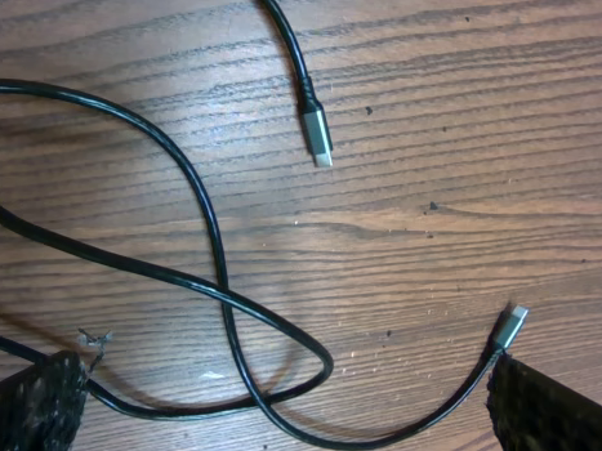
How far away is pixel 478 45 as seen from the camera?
0.738 feet

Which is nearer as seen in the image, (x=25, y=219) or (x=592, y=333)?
(x=25, y=219)

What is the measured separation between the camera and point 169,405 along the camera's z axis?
0.694 ft

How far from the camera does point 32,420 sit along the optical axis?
0.249 feet

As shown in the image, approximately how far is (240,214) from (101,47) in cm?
9.2

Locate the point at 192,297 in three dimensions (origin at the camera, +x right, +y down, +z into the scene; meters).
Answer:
(-0.053, 0.035, 0.203)

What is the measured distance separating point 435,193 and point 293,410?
14.6 centimetres

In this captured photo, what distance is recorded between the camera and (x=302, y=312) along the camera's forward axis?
0.225 metres

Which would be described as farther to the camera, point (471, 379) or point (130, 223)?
point (471, 379)

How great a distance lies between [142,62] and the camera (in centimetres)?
17.4

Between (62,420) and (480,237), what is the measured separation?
0.233 metres

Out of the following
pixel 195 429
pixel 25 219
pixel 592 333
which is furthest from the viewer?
pixel 592 333

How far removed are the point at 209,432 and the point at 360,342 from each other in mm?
96

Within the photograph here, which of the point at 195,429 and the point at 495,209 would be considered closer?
the point at 195,429

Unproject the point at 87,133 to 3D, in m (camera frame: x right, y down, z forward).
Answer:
(-0.089, -0.039, 0.173)

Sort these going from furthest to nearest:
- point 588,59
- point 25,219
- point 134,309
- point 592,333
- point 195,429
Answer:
point 592,333 > point 588,59 > point 195,429 > point 134,309 > point 25,219

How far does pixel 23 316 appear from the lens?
7.06 inches

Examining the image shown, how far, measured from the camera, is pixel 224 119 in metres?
0.190

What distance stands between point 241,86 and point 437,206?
12.7 centimetres

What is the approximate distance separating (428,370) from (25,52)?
0.879 ft

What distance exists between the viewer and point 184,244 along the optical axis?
19.6 centimetres

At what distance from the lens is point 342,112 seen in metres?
0.208

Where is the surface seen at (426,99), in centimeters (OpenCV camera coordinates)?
(6.6, -6.6, 22.2)
